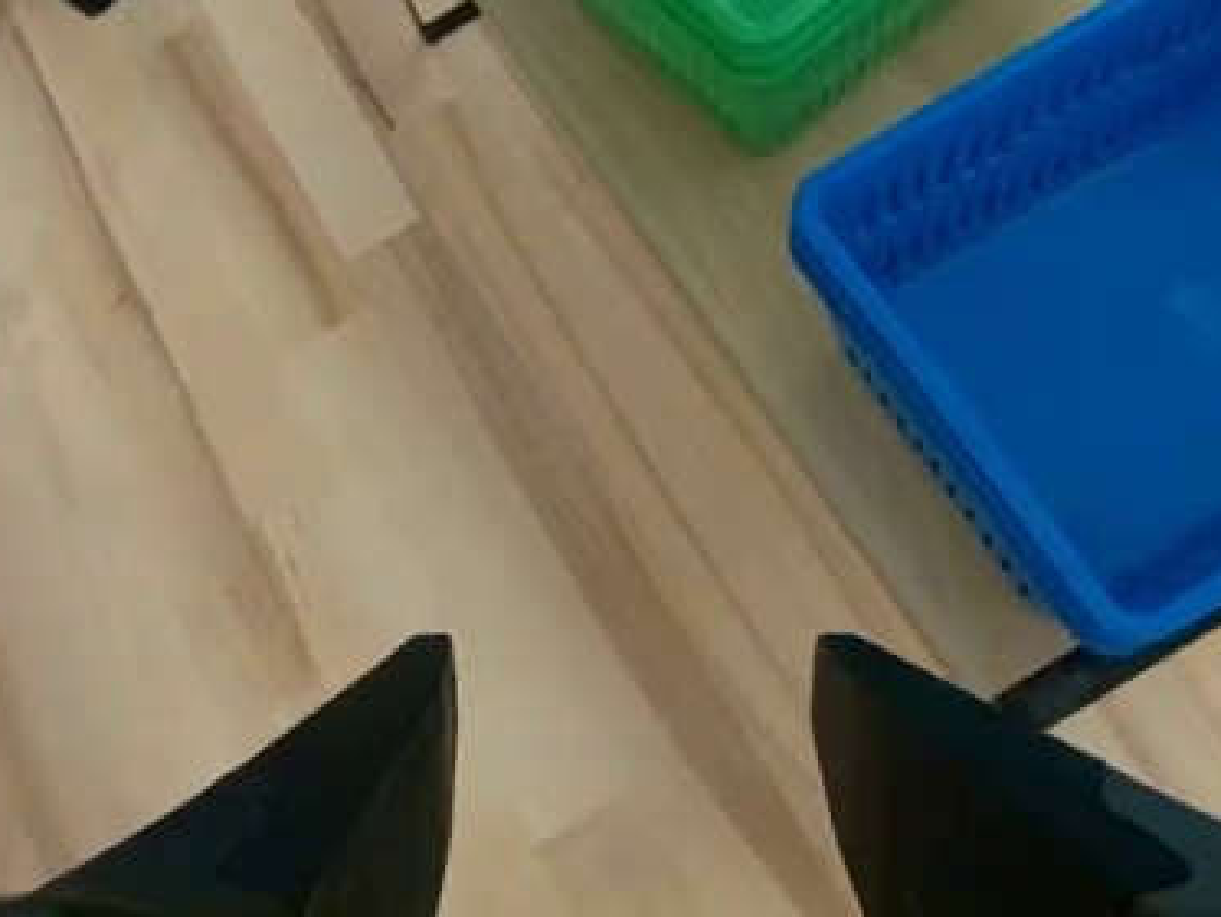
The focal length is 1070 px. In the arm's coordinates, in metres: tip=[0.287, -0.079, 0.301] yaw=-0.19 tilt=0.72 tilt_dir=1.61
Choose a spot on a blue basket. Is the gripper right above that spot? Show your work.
Blue basket: at (1212, 286)
Going straight down, the gripper lands at: (737, 816)
Error right in the picture: about 0.126 m
Error up in the picture: about 0.116 m
Picture right, in the arm's axes = (cos(yaw), sin(yaw)) = (cos(-0.19), sin(-0.19)) = (0.982, -0.189)
Picture up, in the arm's axes = (-sin(yaw), cos(yaw)) = (0.189, 0.982)
Move = error right * picture right + error up * picture up = 0.126 * (0.982, -0.189) + 0.116 * (0.189, 0.982) = (0.146, 0.090) m
Target = tip + move = (0.287, -0.079) + (0.146, 0.090) = (0.433, 0.011) m
Distance to move = sqrt(0.146^2 + 0.090^2) = 0.172 m
Lined up (within 0.02 m)? 0.172 >= 0.02, so no
